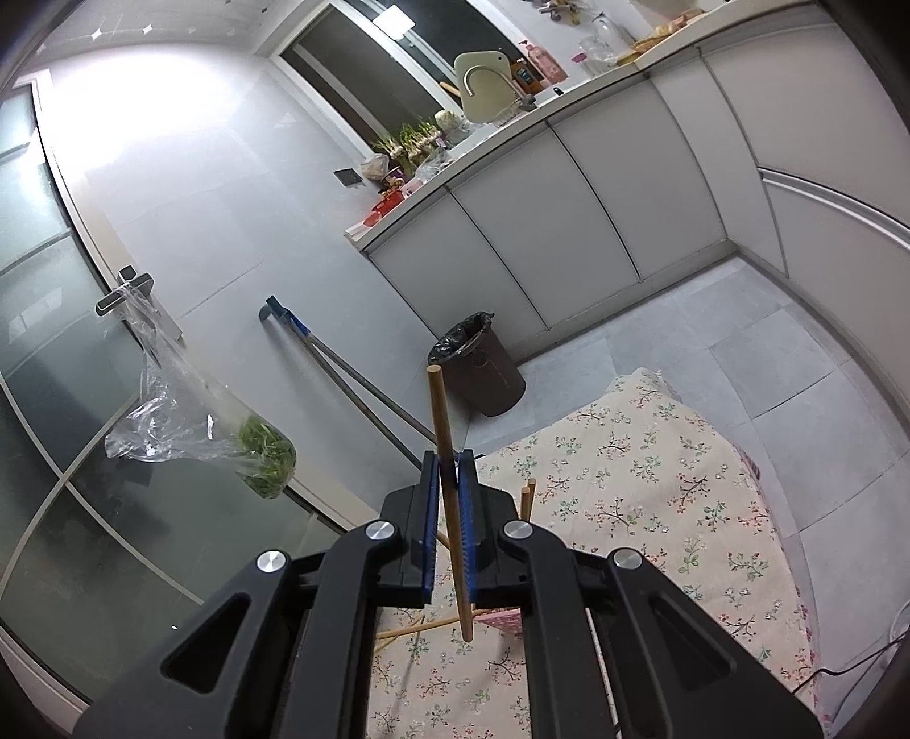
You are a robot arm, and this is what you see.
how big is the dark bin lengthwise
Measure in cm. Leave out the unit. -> 36.0
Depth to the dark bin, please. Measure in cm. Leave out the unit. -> 116.2
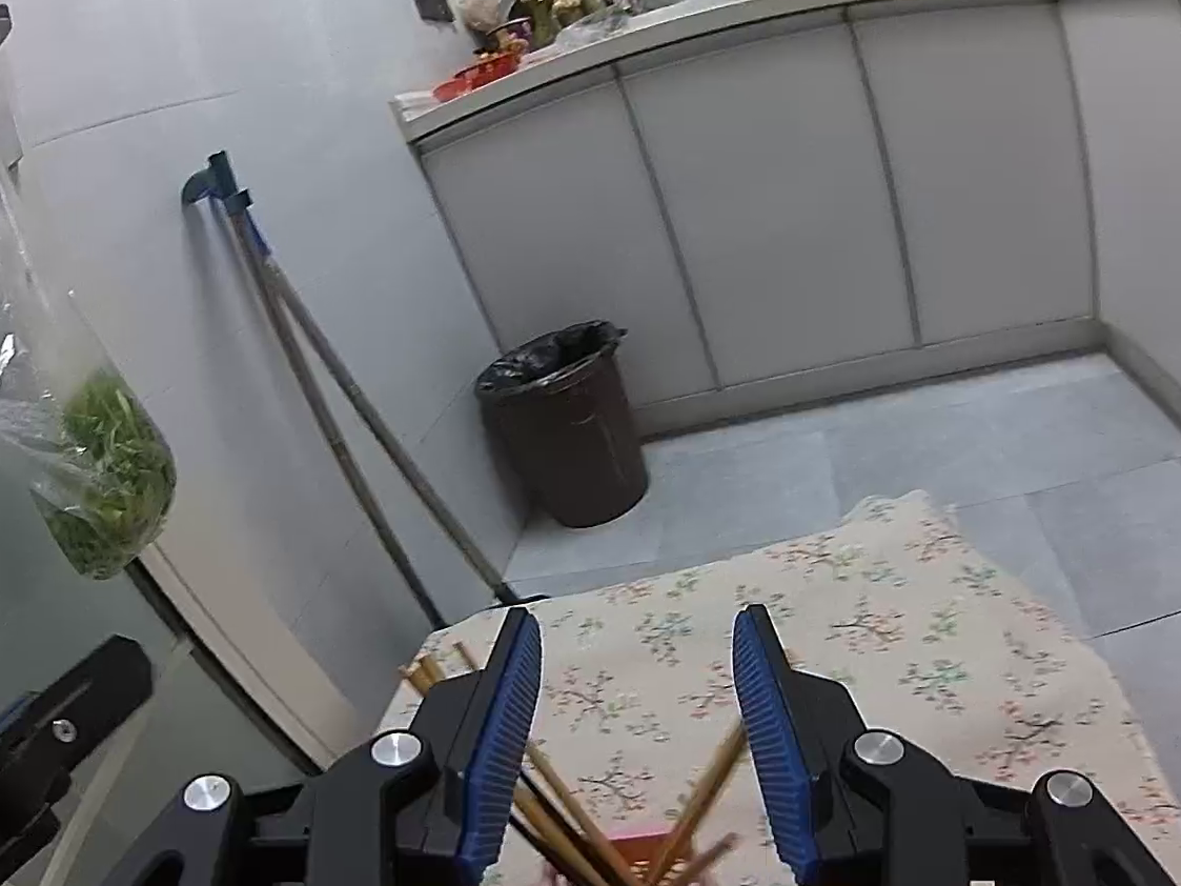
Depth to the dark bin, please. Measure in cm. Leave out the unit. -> 103.7
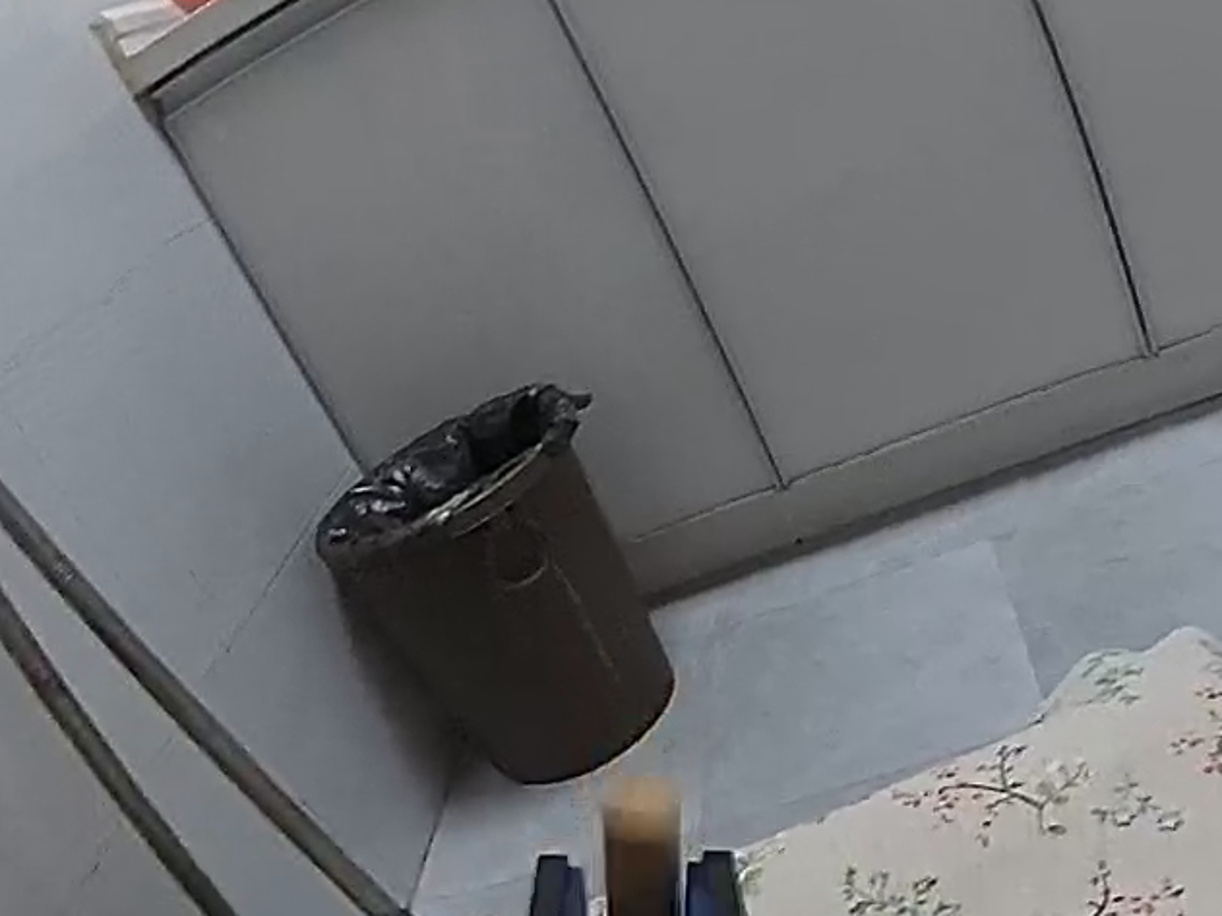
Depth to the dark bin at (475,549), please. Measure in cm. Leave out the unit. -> 99.0
